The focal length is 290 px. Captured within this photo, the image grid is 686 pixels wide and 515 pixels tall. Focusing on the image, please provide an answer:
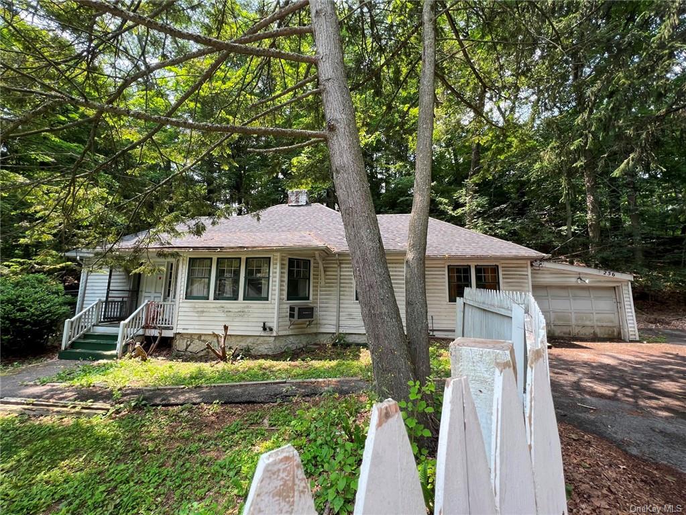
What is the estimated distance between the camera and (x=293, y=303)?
9406 mm

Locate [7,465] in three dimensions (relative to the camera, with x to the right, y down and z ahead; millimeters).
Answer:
(-4011, 2487, 3488)

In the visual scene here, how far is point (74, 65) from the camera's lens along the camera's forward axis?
412 cm

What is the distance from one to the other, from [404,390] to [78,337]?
438 inches

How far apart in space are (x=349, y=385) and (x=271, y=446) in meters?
2.16

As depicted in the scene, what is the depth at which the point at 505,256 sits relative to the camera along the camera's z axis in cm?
932

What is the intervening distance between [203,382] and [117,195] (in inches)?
153

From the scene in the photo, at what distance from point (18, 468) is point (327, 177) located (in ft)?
18.1

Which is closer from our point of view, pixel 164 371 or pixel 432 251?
pixel 164 371

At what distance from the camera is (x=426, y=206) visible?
3.54 meters

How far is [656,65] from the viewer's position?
6.59 m

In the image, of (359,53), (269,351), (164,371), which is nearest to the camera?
(359,53)

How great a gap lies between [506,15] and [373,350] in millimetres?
6351

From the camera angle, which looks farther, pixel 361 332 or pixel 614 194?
pixel 614 194

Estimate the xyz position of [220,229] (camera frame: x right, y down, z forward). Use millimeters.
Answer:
(-4682, -1049, 11125)

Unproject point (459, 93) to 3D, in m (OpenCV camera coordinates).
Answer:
(2.36, -3.31, 5.91)

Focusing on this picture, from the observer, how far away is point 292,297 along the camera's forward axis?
9.55 m

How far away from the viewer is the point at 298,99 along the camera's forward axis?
3.52 metres

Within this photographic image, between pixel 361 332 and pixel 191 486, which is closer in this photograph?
pixel 191 486

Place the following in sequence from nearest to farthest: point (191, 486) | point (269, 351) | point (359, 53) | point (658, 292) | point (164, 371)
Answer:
1. point (191, 486)
2. point (359, 53)
3. point (164, 371)
4. point (269, 351)
5. point (658, 292)

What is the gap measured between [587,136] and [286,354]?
12.2m

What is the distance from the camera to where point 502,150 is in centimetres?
681

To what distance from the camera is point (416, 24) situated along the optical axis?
5.43 metres
